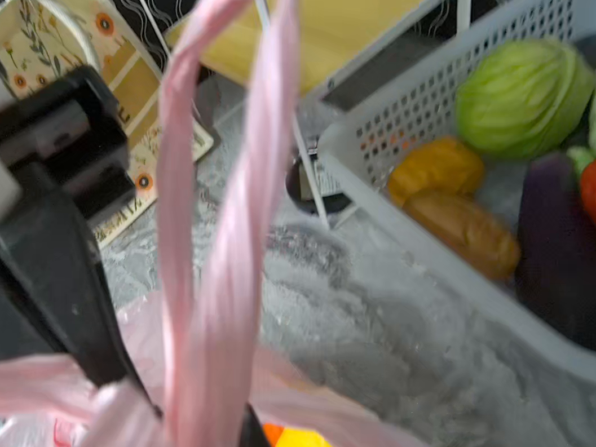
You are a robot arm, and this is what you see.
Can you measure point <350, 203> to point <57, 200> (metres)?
0.379 metres

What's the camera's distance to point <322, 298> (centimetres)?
39.9 centimetres

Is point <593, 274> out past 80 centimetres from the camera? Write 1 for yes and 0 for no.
0

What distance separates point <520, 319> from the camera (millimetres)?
254 millimetres

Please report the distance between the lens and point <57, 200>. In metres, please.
0.088 metres

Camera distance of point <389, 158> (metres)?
0.421 metres

